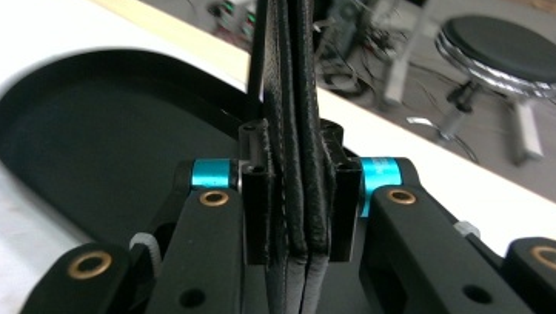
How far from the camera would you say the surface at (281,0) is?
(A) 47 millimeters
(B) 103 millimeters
(B) 103 millimeters
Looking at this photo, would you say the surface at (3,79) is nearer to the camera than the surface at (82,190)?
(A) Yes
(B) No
(B) No
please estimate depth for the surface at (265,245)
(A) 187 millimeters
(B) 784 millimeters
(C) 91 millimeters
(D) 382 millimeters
(C) 91 millimeters
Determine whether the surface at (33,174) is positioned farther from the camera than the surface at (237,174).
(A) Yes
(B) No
(A) Yes
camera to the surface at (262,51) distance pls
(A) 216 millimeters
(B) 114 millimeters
(A) 216 millimeters
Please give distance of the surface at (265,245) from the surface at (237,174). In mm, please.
21 millimeters
